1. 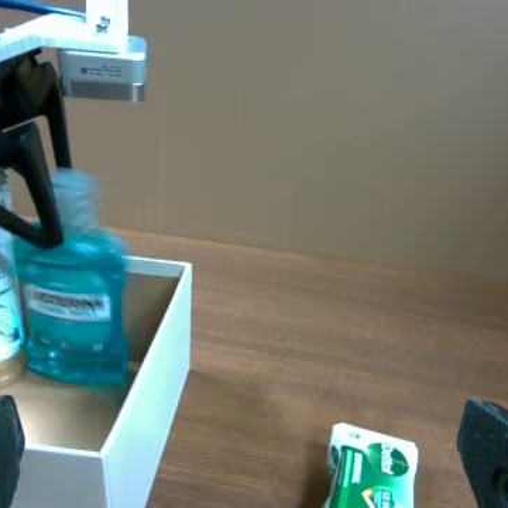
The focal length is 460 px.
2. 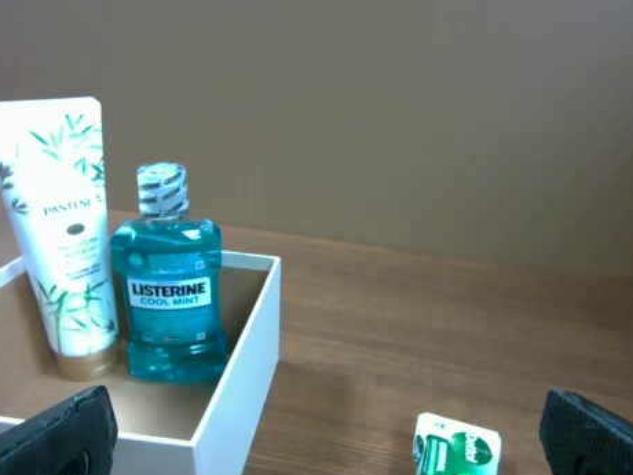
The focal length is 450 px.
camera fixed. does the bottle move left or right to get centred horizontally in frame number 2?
Right
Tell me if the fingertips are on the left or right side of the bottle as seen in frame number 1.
Right
